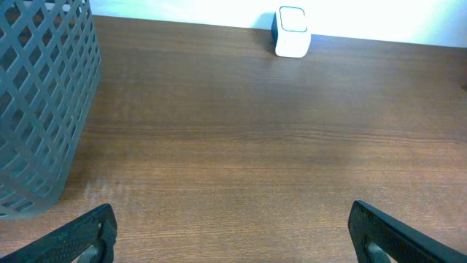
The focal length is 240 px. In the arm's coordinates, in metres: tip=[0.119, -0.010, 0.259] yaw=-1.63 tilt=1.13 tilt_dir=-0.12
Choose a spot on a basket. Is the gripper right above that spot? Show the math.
Basket: pixel (49, 47)
Spot straight below the gripper: below the picture
Error right in the picture ≈ -0.208 m
Error up in the picture ≈ 0.216 m
Picture right, in the arm's axes = (cos(yaw), sin(yaw)) = (cos(-1.63), sin(-1.63)) = (-0.059, -0.998)
Picture up, in the arm's axes = (-sin(yaw), cos(yaw)) = (0.998, -0.059)
Move = error right * picture right + error up * picture up = -0.208 * (-0.059, -0.998) + 0.216 * (0.998, -0.059) = (0.228, 0.195) m
Target = tip + move = (0.119, -0.010) + (0.228, 0.195) = (0.347, 0.185) m
Distance to move = sqrt(0.228^2 + 0.195^2) = 0.300 m
Lined up (within 0.02 m)? 0.300 >= 0.02, so no
